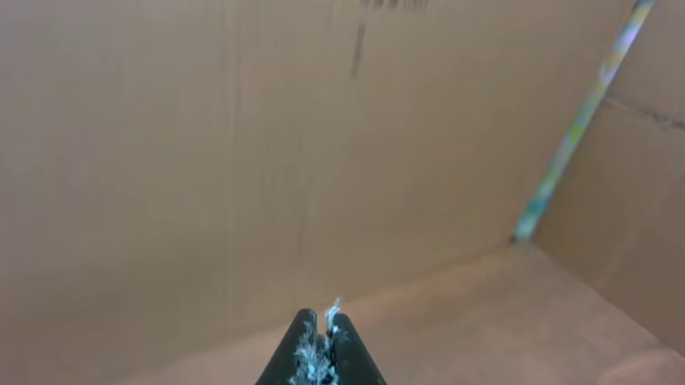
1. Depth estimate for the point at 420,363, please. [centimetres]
That's 78 cm.
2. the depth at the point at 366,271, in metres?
Close to 0.85 m.
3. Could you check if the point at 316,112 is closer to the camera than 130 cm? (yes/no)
Yes
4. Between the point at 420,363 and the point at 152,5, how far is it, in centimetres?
Roughly 74 cm in a straight line.
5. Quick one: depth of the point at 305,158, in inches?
Its depth is about 23 in.
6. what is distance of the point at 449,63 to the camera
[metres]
Roughly 0.64 m from the viewpoint.
